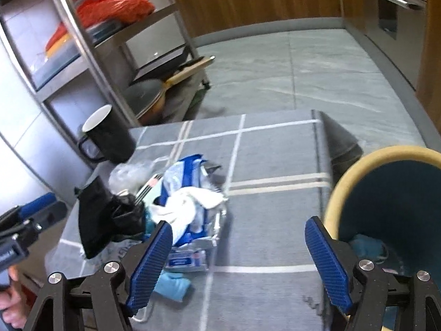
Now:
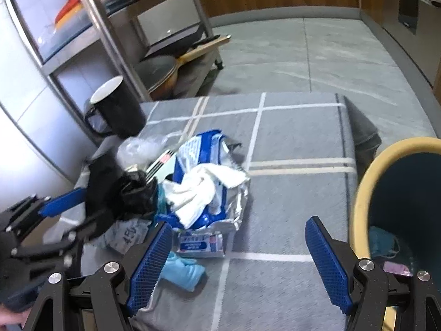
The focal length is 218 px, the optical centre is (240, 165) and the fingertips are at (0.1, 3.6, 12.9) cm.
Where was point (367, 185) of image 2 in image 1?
[338, 198]
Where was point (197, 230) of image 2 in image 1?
[180, 247]
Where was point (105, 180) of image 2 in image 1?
[98, 205]
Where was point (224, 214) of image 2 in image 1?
[204, 232]
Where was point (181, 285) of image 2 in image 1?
[169, 297]
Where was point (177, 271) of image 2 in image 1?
[164, 284]
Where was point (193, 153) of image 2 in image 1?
[177, 177]
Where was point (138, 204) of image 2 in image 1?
[128, 226]
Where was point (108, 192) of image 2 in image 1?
[101, 216]
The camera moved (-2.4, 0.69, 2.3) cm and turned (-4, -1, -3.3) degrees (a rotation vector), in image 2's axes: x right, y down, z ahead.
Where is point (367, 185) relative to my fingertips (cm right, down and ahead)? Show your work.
Same point in image 1: (338, 198)
Lens distortion: too large to triangulate
Depth by eye ≈ 20.2 cm
Right of the camera ≈ 13.4 cm
Down from the camera ≈ 2.1 cm
Offset = (right, down, depth) − fingertips = (13.4, 2.1, 20.2) − (0.1, 3.6, 12.9) = (13.3, -1.5, 7.3) cm
If I closed now, would that point be between the fingertips? no
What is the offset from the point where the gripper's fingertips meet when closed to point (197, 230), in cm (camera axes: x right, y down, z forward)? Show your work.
Same point in image 1: (180, 247)
Lens distortion: too large to triangulate
Depth by eye ≈ 19.6 cm
Right of the camera ≈ -4.1 cm
Down from the camera ≈ 6.1 cm
Offset = (right, down, depth) − fingertips = (-4.1, 6.1, 19.6) − (0.1, 3.6, 12.9) = (-4.2, 2.5, 6.7) cm
If I closed now, would that point be between the fingertips? no
